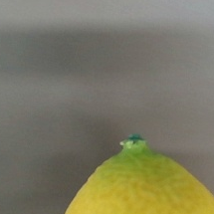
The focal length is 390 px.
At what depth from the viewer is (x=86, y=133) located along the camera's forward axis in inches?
9.84

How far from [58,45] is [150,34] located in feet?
0.185

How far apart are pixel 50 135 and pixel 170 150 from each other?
0.252 ft

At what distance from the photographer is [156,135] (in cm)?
24.1

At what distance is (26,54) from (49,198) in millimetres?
95

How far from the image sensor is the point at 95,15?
0.758 feet

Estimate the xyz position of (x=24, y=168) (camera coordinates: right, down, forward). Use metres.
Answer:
(-0.052, 0.039, 0.264)

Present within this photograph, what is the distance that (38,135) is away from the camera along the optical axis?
0.257 meters

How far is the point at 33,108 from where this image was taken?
25.3 cm

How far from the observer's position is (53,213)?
0.879 feet

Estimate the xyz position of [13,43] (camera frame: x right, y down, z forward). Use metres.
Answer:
(-0.055, -0.039, 0.245)

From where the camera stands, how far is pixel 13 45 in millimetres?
246

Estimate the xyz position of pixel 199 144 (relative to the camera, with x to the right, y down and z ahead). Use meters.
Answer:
(0.058, 0.024, 0.236)

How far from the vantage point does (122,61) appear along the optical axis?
0.768 ft

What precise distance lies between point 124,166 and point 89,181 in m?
0.014

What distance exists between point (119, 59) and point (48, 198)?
104mm

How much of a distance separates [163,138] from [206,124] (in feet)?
0.092

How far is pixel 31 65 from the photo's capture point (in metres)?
0.246
